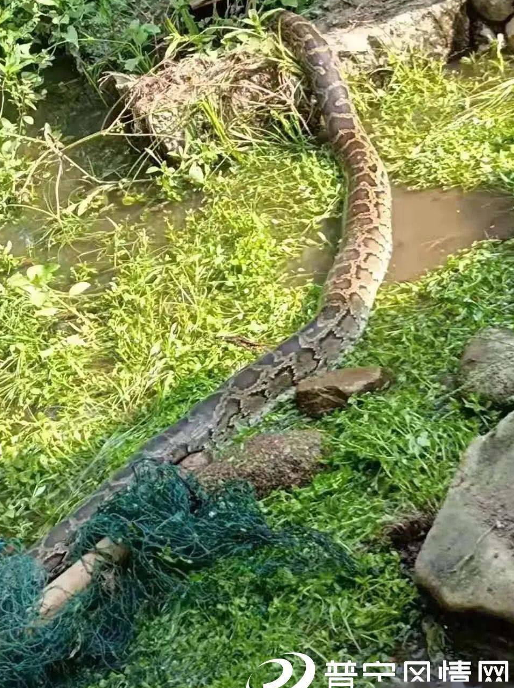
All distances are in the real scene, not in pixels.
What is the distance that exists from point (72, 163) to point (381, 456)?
17.2 ft

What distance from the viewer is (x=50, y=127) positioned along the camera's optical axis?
9249 mm

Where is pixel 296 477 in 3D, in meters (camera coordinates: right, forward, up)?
(0.21, 4.87, -0.71)

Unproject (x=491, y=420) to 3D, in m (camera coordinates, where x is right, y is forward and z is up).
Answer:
(1.24, 4.83, -0.40)

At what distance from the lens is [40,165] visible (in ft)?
29.2

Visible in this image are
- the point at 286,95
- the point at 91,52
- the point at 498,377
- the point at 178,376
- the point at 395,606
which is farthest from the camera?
the point at 91,52

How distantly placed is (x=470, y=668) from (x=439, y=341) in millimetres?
2316

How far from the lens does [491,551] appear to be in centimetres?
372

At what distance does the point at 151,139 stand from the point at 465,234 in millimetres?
3321

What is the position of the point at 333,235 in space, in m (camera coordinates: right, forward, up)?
(0.60, 7.10, 0.85)

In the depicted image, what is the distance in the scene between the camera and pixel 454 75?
829cm

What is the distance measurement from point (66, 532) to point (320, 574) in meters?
1.55

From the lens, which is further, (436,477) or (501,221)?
(501,221)

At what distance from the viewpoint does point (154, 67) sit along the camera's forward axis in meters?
8.73

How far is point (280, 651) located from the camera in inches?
156

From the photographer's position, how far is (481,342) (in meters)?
5.14

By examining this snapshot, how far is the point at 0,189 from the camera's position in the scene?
8539 millimetres

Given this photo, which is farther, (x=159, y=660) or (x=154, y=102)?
(x=154, y=102)

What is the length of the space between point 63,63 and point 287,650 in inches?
335

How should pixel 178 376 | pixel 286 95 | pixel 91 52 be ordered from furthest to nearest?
pixel 91 52 > pixel 286 95 > pixel 178 376

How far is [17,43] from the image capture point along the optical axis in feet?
33.9

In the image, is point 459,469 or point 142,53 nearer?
point 459,469

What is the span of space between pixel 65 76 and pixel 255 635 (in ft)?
26.4
